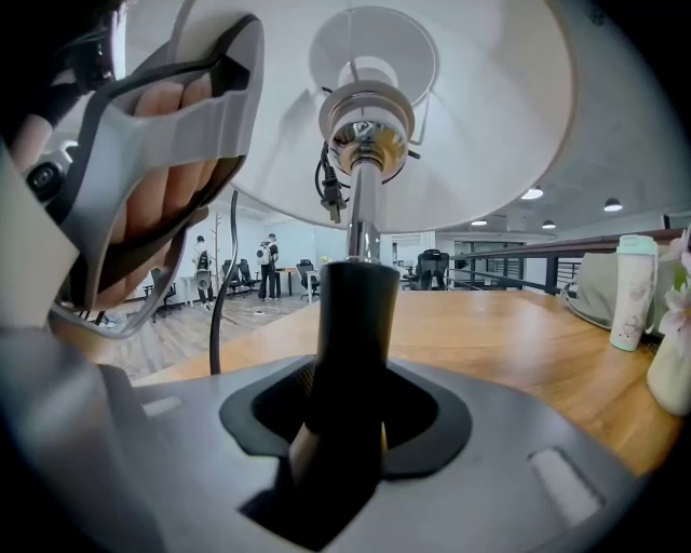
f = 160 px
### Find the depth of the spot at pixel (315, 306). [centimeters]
The camera is 52.1 centimeters from the spot at pixel (315, 306).

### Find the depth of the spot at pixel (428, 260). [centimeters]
The camera is 233.1 centimeters from the spot at pixel (428, 260).

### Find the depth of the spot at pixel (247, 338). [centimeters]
The camera is 29.1 centimeters from the spot at pixel (247, 338).

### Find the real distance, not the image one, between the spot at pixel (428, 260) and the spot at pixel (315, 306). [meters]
Looks like 2.270 meters.

